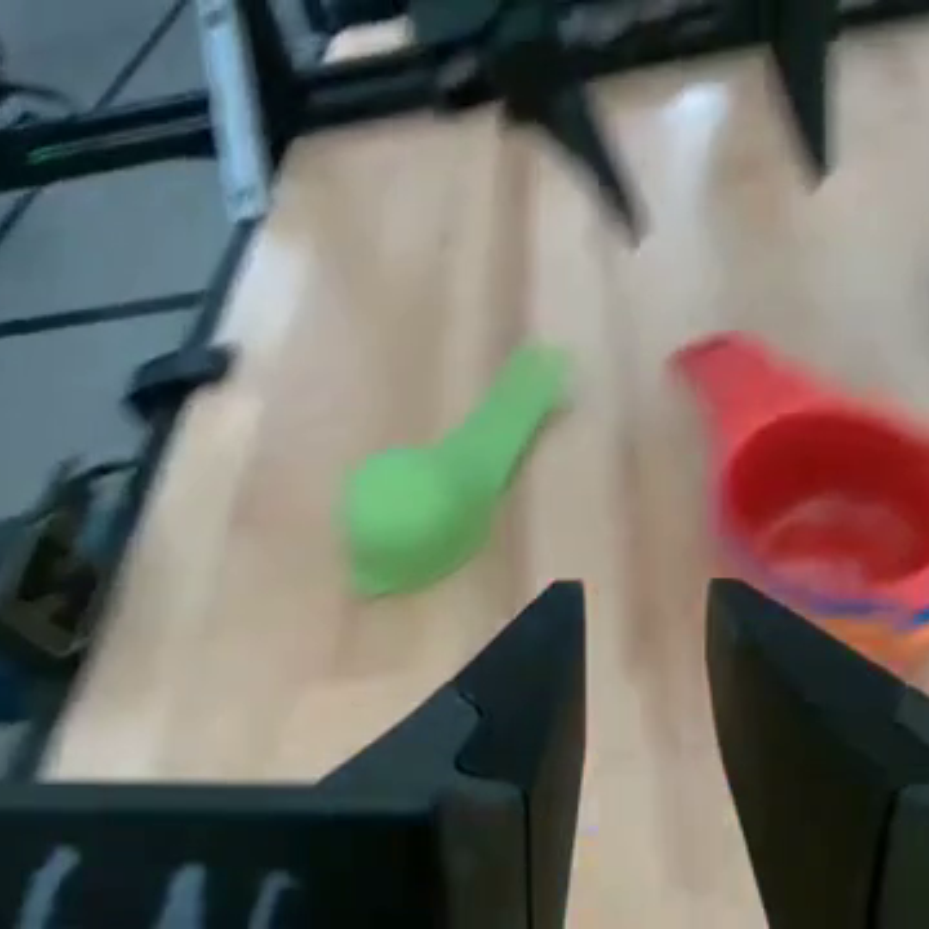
1. Pulling the red cup to centre it in the picture: is the trailing edge its left or right side?
Right
2. As the wrist camera sees it, which direction, right or left, brings the gripper toward contact with the red cup?
Right
